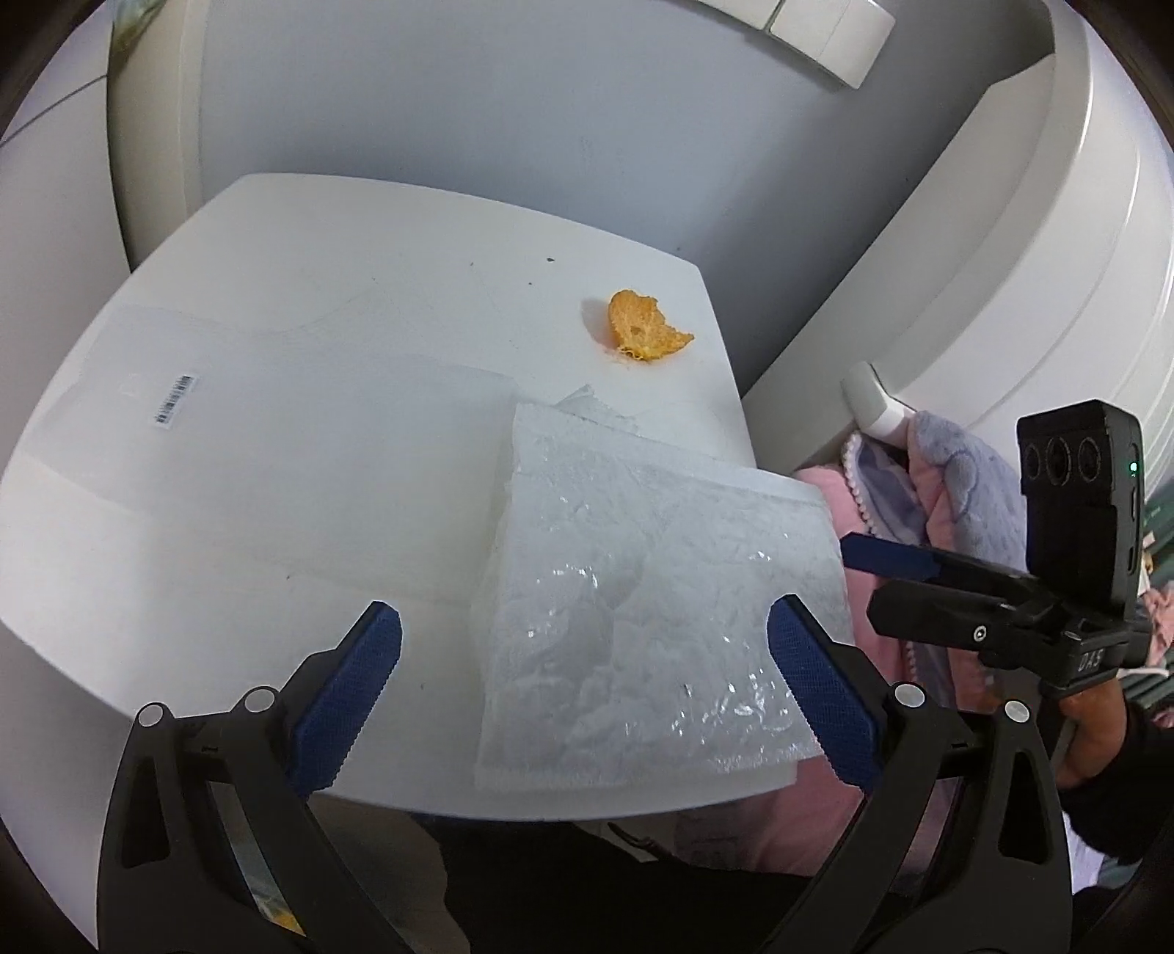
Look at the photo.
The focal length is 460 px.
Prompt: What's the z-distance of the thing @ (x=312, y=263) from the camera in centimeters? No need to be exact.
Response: 19cm

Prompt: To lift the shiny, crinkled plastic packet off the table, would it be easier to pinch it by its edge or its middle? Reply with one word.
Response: Edge

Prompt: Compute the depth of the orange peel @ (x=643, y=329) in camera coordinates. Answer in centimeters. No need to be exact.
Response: 22cm

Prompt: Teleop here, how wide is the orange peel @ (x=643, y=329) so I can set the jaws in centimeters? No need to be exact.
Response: 4cm

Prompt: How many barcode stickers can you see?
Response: Just one

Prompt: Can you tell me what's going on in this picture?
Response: A white tabletop holds some translucent plastic packaging and a small, torn orange piece, with black and blue gripper jaws in front and someone holding another gripper on the right.

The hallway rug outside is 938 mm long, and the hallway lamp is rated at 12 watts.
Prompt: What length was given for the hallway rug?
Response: 938 mm

